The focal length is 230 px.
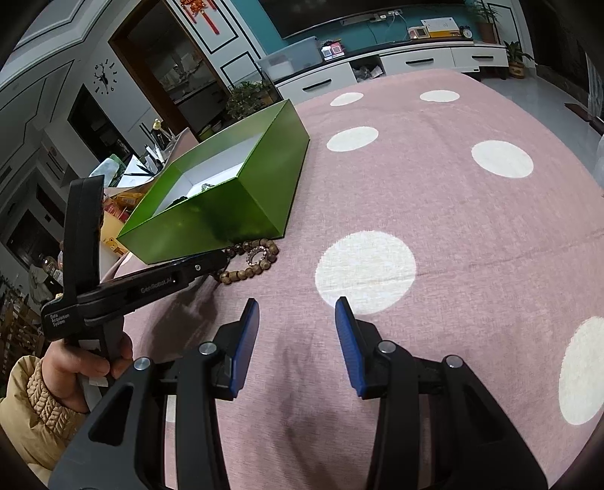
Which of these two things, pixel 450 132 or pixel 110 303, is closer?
pixel 110 303

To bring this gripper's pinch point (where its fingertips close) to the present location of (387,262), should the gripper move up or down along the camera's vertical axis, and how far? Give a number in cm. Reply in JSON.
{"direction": "up", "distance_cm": 2.5}

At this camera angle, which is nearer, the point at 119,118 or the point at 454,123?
the point at 454,123

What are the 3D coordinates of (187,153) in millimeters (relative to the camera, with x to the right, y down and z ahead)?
(-209, -174, 379)

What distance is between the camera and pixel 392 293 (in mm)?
136

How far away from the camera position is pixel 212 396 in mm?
58

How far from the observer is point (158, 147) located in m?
0.535

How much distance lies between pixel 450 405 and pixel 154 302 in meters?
0.311

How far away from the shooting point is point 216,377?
6.6 centimetres

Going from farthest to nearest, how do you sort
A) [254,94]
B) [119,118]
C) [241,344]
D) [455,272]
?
[119,118] > [254,94] > [455,272] > [241,344]

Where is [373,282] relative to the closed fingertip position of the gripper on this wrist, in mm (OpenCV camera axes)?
(48, -12, 18)

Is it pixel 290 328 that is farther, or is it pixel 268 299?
pixel 268 299

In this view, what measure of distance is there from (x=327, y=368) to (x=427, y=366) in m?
0.070

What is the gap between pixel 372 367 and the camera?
71 millimetres

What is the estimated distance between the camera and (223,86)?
69.50 inches

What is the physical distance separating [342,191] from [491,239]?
5.65 inches

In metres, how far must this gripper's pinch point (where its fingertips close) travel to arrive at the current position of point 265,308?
0.053

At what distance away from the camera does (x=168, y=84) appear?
2.852 m

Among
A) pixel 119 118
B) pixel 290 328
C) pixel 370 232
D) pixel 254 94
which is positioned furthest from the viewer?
pixel 119 118

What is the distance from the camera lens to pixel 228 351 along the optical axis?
0.257 ft

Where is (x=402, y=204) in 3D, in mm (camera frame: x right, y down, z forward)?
(86, -33, 176)

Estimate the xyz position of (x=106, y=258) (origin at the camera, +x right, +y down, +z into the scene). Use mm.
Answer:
(-473, 34, 428)

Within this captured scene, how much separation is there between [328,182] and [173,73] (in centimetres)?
449.5

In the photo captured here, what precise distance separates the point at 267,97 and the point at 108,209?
5.669 ft

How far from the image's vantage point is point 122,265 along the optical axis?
398mm

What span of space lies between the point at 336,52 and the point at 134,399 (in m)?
1.982

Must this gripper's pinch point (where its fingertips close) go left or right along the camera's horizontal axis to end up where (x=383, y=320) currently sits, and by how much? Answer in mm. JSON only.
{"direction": "right", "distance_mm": 50}
